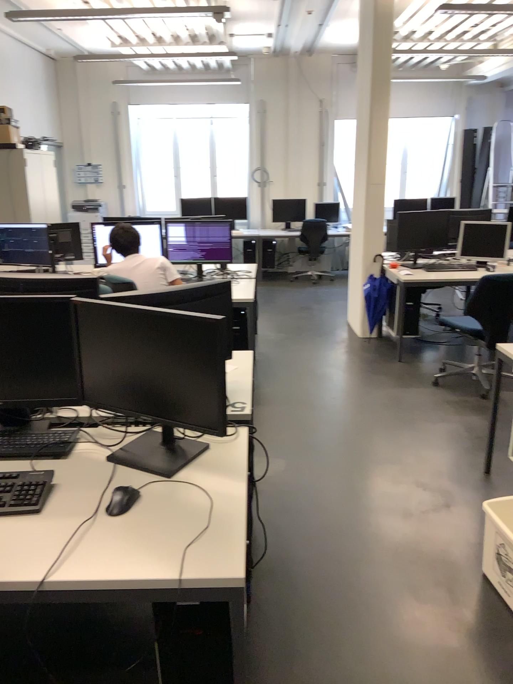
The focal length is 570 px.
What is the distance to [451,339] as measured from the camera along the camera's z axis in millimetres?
4805

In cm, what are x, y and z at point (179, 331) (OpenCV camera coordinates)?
(-22, -1, 165)

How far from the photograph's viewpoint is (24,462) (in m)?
1.77

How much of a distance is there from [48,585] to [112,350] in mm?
731

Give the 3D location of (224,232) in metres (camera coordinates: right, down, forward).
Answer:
(-0.26, -0.86, 4.78)

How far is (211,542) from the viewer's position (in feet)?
4.59

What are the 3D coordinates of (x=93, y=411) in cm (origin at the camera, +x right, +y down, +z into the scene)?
(-58, 28, 205)

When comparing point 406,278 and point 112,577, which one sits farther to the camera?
point 406,278

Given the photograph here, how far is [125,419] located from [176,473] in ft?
1.25

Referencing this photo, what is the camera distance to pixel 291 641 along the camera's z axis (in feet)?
6.57

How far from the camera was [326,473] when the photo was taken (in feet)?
10.3

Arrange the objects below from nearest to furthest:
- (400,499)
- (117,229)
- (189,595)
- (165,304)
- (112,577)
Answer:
(112,577)
(189,595)
(165,304)
(400,499)
(117,229)

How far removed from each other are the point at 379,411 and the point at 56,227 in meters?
3.00

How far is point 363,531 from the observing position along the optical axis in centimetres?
260

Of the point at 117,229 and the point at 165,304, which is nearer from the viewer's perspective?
the point at 165,304

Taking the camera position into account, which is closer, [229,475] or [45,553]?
[45,553]

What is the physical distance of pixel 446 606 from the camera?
2156 millimetres

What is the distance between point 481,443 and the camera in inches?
136

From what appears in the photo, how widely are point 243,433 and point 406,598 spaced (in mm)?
924

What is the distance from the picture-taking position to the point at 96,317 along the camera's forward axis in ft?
5.88

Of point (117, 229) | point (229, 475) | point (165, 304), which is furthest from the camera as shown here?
point (117, 229)

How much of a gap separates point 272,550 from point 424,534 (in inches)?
27.5

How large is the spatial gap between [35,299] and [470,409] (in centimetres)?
313
